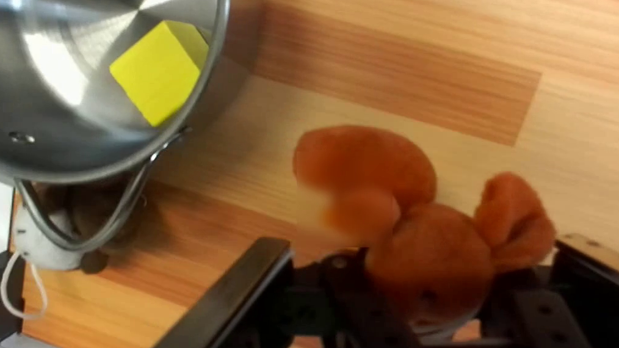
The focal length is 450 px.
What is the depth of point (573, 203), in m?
0.195
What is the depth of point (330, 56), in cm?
20.0
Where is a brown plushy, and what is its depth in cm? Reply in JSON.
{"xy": [433, 250], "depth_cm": 11.9}
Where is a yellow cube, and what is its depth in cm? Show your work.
Pixel: (158, 74)
Endpoints: (130, 99), (203, 37)
Apparent span = sqrt((203 - 130)^2 + (99 - 37)^2) = 96 px
Physical span: about 4.0 cm
Distance = focal length * physical span / apparent span = 450 * 4.0 / 96 = 18.8 cm
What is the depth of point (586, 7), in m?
0.177
